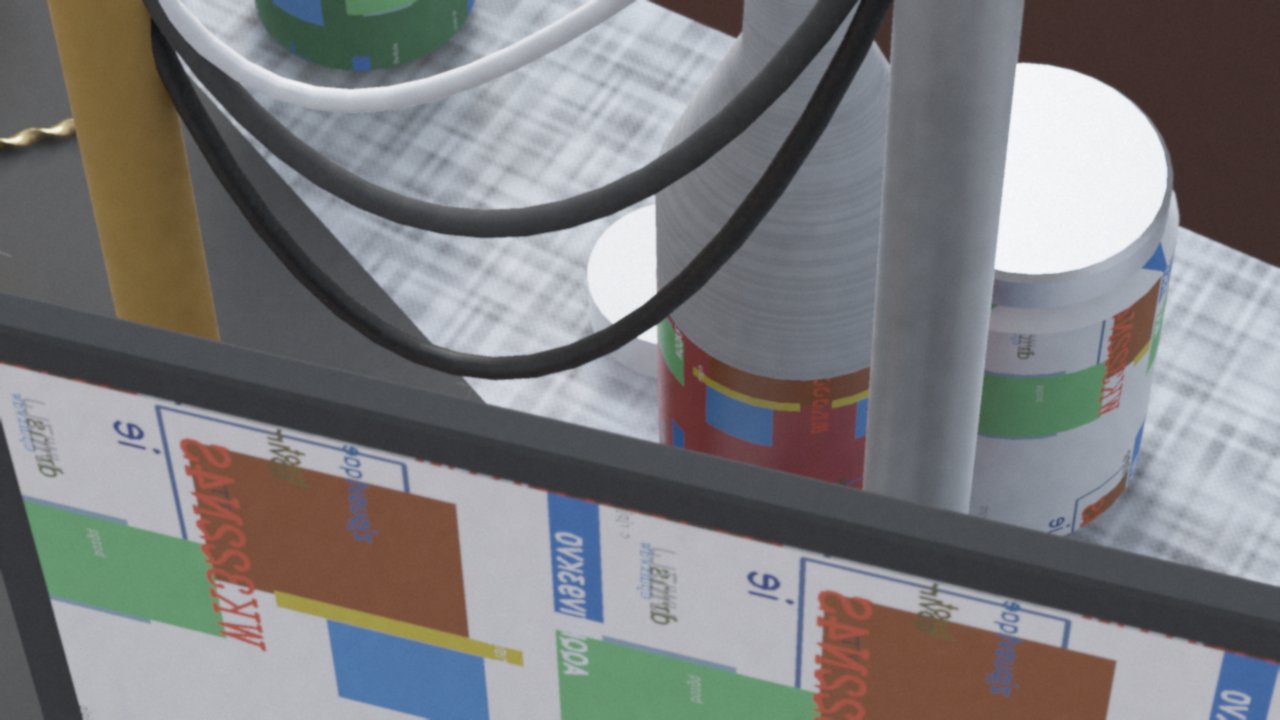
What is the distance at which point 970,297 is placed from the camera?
749 millimetres

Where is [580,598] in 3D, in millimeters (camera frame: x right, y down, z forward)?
(-10, 39, 560)

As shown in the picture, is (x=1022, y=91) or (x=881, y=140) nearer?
(x=881, y=140)

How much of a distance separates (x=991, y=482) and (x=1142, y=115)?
0.118 meters

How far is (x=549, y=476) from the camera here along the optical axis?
53.6 centimetres

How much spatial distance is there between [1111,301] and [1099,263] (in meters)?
0.018

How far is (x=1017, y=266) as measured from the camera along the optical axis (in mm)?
940

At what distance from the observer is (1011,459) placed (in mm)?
998

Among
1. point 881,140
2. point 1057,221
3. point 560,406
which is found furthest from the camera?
point 560,406

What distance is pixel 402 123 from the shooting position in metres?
1.148

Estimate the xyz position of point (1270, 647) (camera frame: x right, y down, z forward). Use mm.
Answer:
(95, 43, 515)

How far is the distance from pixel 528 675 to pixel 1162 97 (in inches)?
37.10

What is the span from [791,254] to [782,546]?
0.331m

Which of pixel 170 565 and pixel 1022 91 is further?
pixel 1022 91

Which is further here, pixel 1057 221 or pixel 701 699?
pixel 1057 221

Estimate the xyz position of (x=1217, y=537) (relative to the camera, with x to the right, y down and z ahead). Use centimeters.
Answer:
(17.6, 5.4, 104.2)

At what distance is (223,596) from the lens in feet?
1.946

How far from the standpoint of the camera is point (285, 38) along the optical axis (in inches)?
45.51

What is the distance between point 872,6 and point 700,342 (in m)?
0.215

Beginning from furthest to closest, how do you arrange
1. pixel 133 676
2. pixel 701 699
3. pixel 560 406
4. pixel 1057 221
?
pixel 560 406 → pixel 1057 221 → pixel 133 676 → pixel 701 699

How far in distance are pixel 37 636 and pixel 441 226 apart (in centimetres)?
20.0

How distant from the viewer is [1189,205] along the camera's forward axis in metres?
1.520

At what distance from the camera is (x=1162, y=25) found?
56.95 inches
